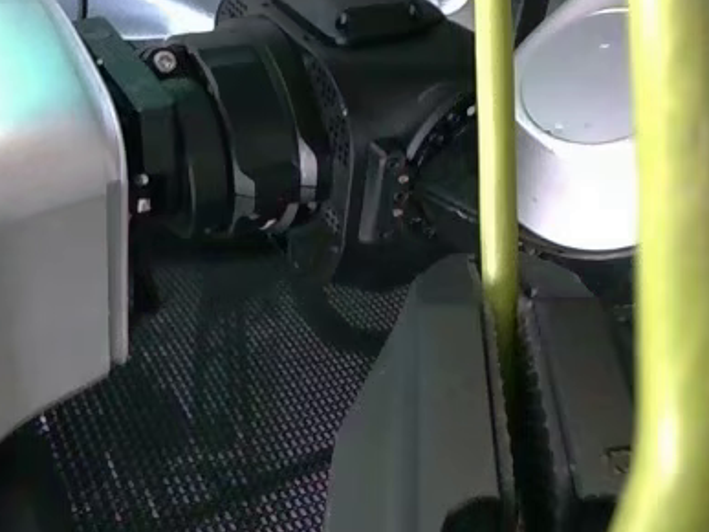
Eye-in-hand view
Depth estimate for the spot at pixel x=352, y=472, please. Give it in inches. Number only. Answer: 2.6
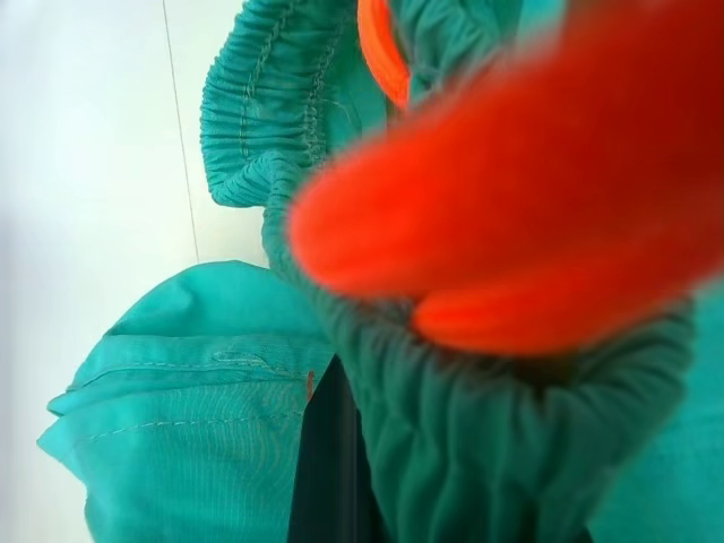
Depth estimate for the spot at pixel x=206, y=351, please. Give it in inches. Number only. Answer: 5.2
